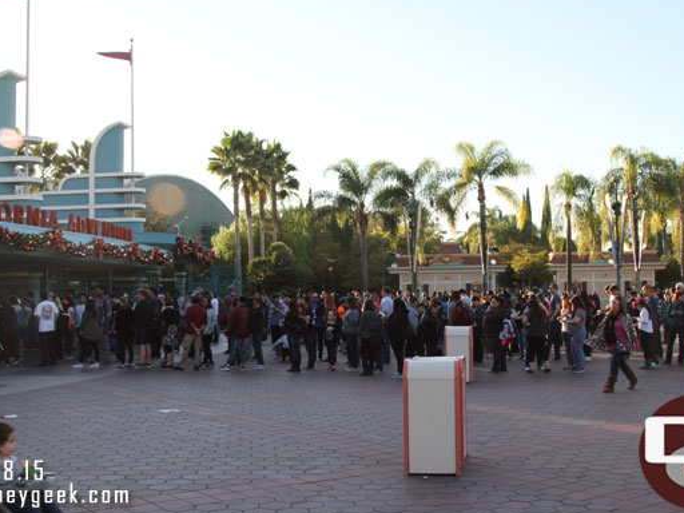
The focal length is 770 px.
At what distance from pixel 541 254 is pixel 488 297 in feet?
155

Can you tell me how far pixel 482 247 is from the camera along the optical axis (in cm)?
3744

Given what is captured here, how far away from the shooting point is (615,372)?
1260 centimetres

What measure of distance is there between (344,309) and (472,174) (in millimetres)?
18140

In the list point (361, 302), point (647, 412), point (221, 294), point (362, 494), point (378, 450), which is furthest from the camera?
point (221, 294)

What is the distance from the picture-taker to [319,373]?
17.1 m

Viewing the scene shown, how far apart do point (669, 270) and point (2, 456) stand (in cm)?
6921

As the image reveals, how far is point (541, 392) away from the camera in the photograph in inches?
517

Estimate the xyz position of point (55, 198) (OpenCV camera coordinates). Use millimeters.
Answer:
(-12494, -2534, 34101)

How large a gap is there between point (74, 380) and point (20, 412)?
4.55 m

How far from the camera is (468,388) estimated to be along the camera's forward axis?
14.0m

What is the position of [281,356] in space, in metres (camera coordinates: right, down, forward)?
(-1.62, 2.66, 20.76)

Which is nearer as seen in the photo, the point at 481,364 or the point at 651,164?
the point at 481,364

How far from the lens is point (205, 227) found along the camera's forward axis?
78553 mm

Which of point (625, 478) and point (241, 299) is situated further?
point (241, 299)

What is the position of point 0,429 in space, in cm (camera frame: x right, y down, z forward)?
(-224, 113, 513)

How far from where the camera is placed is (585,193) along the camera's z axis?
3956 cm

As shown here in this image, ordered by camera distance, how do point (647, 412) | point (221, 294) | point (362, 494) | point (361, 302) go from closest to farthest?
point (362, 494)
point (647, 412)
point (361, 302)
point (221, 294)

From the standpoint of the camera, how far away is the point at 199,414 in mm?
11015

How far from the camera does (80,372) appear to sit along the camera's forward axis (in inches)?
692

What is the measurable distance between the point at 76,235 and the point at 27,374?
893 centimetres

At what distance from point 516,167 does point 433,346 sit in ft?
65.6

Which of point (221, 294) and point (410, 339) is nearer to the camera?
point (410, 339)
